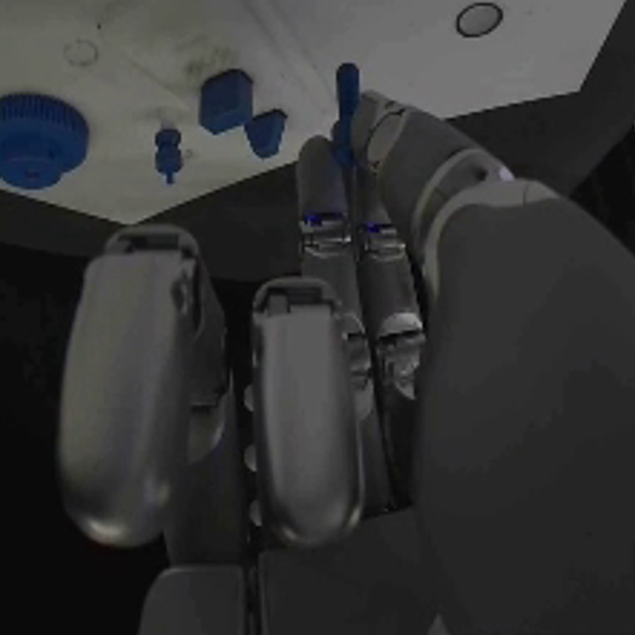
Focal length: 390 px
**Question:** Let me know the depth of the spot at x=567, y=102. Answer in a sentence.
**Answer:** The depth of the spot at x=567, y=102 is 22.7 cm.

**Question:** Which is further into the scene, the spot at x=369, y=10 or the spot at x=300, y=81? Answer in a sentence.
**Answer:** Of the spot at x=369, y=10 and the spot at x=300, y=81, the one sitting further away is the spot at x=300, y=81.

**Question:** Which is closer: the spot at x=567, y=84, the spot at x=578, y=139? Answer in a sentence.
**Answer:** From the camera's viewpoint, the closer of the spot at x=567, y=84 and the spot at x=578, y=139 is the spot at x=567, y=84.

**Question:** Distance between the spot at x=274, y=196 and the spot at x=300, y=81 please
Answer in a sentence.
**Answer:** The spot at x=274, y=196 and the spot at x=300, y=81 are 16.6 cm apart.

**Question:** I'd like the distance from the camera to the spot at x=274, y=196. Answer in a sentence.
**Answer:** The distance from the camera to the spot at x=274, y=196 is 34.2 cm.

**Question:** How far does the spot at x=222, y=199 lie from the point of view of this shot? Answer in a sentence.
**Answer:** The camera is separated from the spot at x=222, y=199 by 32.7 cm.

